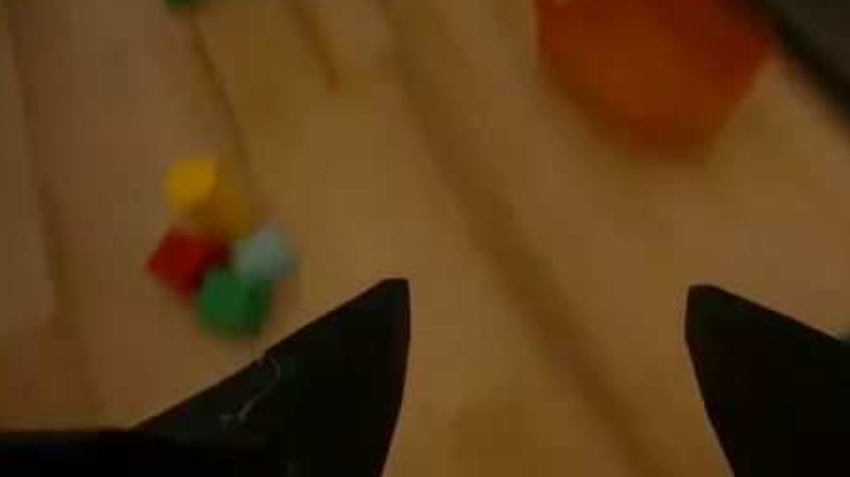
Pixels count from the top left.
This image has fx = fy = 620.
Q: How far does the red block near (186, 254) sit from the gripper fingertips? I need it in cm. Reply in plain English.
A: About 31.5 cm straight-line.
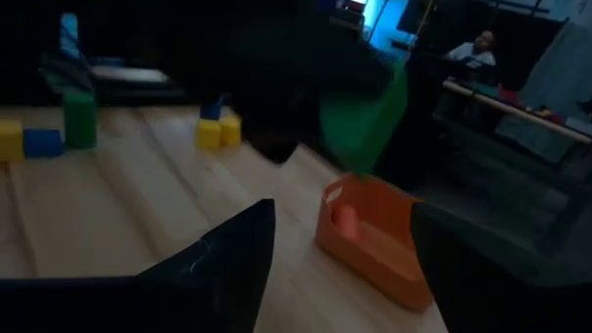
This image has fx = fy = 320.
Q: How far does the green block near (79, 102) sit from the gripper fingertips? I need it in cm. Reply in plain English.
A: About 37.5 cm straight-line.
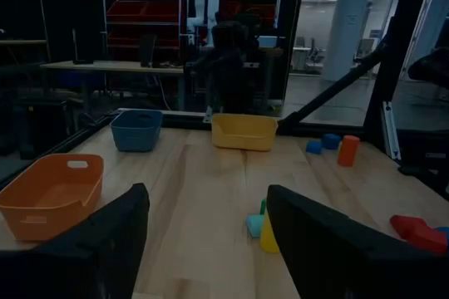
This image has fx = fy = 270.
Q: How far does the orange bin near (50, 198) sit from the gripper fingertips? I need it in cm. Reply in plain English.
A: About 38.3 cm straight-line.
